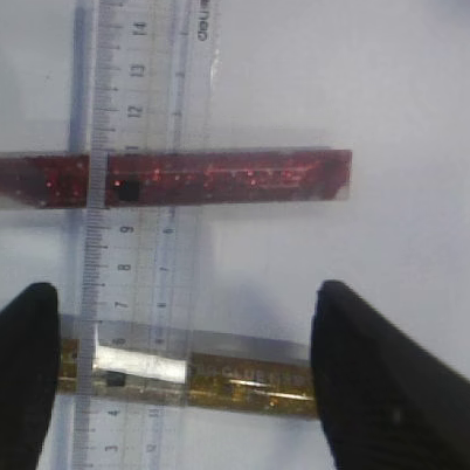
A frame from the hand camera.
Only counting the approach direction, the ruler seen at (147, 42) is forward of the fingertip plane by 5.0 cm.
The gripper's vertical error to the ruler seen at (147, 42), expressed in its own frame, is 5.0 cm up.
